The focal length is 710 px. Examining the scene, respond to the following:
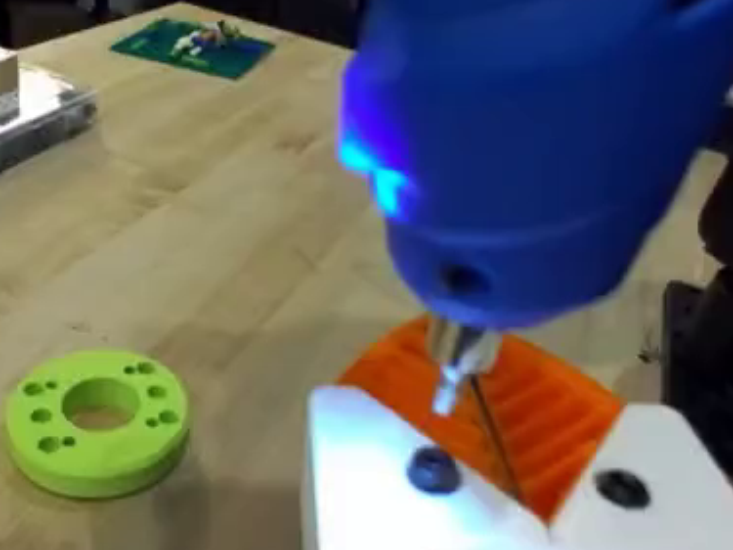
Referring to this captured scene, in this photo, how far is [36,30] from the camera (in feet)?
5.902

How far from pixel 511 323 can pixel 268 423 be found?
0.275 meters

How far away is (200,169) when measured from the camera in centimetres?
61.0

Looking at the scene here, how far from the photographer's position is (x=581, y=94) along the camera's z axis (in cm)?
9.6

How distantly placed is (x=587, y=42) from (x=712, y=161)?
0.884m

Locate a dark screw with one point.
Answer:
[434, 472]

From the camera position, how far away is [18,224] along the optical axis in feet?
1.590

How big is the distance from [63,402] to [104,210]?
0.224 meters

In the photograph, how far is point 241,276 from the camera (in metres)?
0.488

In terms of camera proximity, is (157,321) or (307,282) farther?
(307,282)

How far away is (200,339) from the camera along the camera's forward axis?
42.6 cm

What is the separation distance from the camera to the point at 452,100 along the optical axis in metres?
0.099

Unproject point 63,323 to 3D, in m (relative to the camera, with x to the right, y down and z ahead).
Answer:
(-0.182, 0.029, 0.409)

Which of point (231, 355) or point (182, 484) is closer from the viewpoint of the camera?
point (182, 484)

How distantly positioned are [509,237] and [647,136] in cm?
2.3

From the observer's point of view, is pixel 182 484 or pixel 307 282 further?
pixel 307 282

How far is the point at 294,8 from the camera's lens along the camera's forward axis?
1.759 meters

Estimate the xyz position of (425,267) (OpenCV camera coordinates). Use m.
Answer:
(0.010, -0.001, 0.123)
